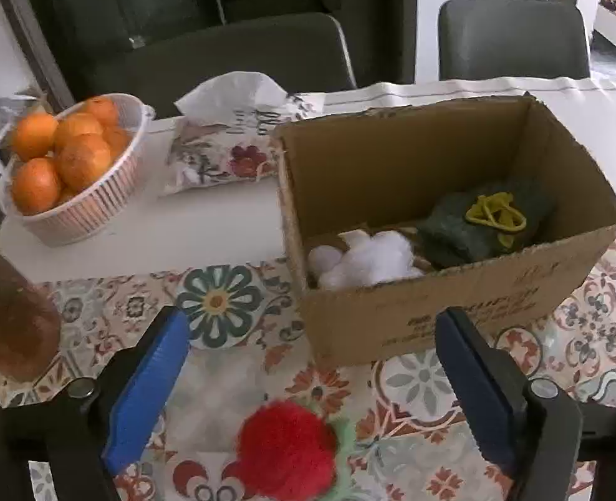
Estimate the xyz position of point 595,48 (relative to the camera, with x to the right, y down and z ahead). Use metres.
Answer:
(2.099, -1.389, 1.897)

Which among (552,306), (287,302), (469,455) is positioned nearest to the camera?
(469,455)

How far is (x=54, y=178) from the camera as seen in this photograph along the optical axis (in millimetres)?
381

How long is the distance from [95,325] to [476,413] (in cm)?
40.3

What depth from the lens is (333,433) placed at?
25.1cm

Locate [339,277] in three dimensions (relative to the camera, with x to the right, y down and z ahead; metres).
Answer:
(0.022, 0.019, 0.272)

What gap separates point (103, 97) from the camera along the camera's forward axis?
19.87 inches

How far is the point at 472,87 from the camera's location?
1.759 ft

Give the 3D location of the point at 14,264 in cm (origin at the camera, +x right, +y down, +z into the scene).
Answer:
(-42.4, 3.2, 43.7)

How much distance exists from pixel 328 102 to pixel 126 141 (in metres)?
0.30

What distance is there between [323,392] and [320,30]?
1.624 ft

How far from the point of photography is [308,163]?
12.23 inches

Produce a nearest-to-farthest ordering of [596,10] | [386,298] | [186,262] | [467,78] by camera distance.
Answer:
[386,298], [186,262], [467,78], [596,10]

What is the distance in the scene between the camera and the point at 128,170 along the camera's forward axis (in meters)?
0.44

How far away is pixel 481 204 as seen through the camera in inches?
12.20

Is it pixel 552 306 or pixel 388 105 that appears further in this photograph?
pixel 388 105

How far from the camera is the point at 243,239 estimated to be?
16.47 inches

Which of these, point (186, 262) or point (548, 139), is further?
point (186, 262)

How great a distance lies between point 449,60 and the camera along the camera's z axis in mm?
567

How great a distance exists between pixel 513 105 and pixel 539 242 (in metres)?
0.13

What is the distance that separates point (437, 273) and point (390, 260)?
0.236 feet

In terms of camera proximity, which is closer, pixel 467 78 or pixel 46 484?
pixel 46 484

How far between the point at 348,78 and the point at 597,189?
0.43 metres
